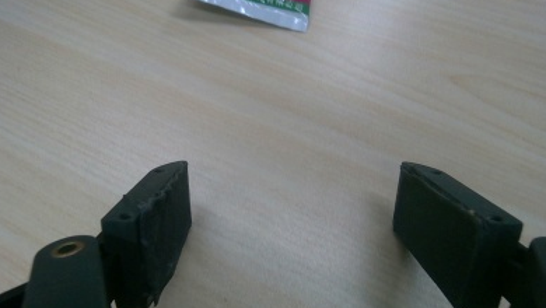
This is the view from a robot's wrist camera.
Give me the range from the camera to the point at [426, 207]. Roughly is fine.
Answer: 8 cm
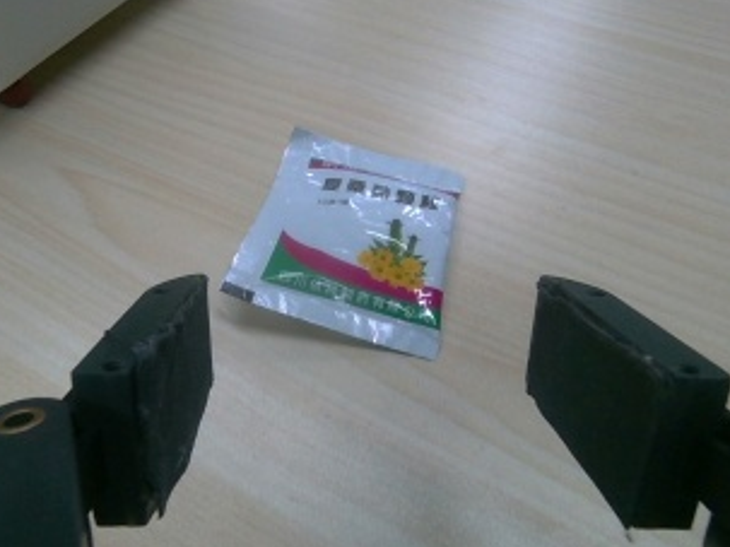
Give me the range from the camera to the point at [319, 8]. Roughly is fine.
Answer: 28 cm
